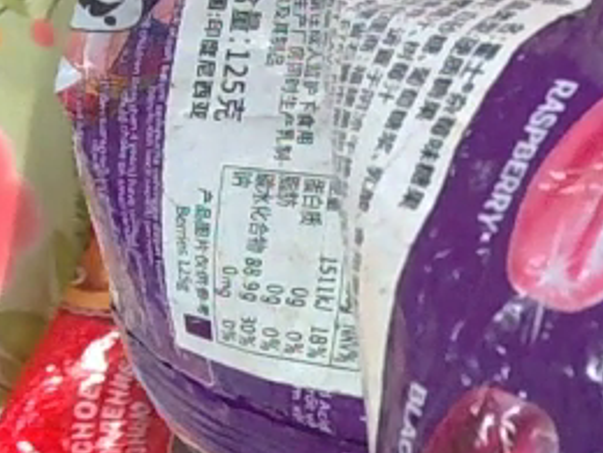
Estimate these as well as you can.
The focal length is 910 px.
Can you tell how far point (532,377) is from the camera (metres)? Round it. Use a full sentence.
From where the picture was taken, point (532,377) is about 0.05 metres away.
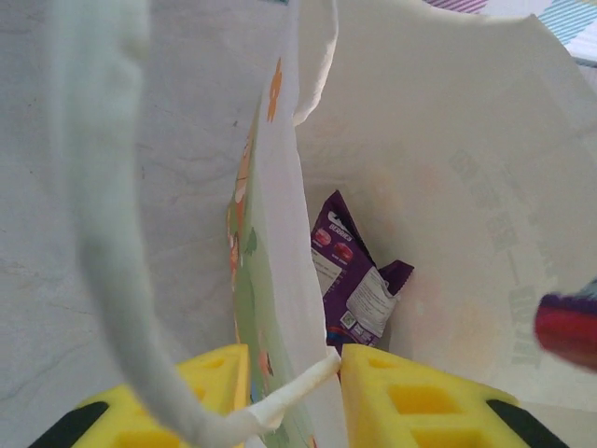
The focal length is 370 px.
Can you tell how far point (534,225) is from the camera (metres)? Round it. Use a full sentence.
From where the picture was taken, point (534,225) is about 0.20 metres away.
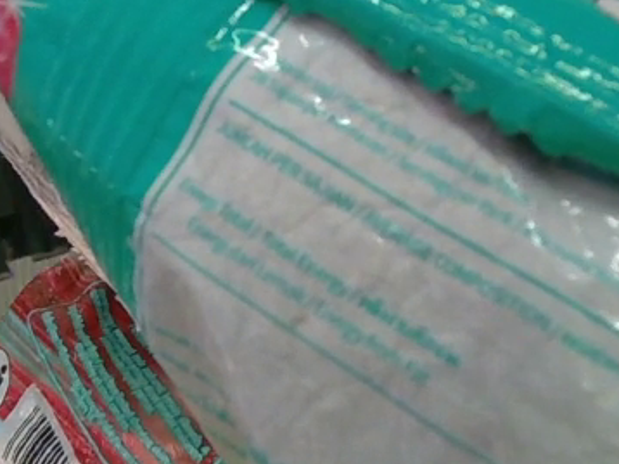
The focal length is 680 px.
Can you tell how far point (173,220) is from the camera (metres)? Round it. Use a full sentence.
From where the picture was taken, point (173,220) is about 0.06 metres away.
